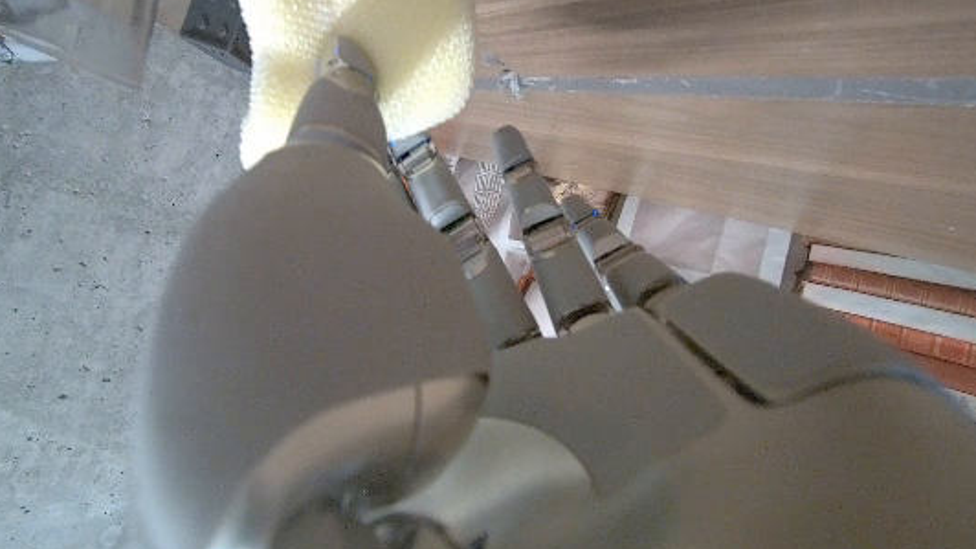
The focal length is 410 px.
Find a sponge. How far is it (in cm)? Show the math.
Location: (362, 17)
Endpoints: (254, 50), (472, 9)
Apparent size = sqrt((472 - 254)^2 + (50 - 9)^2) = 222 px
True size: about 6.9 cm
Depth = focal length * true size / apparent size = 410 * 6.9 / 222 = 12.7 cm
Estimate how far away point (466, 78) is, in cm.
13.8
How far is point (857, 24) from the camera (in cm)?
13.7
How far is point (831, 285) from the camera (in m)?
0.356
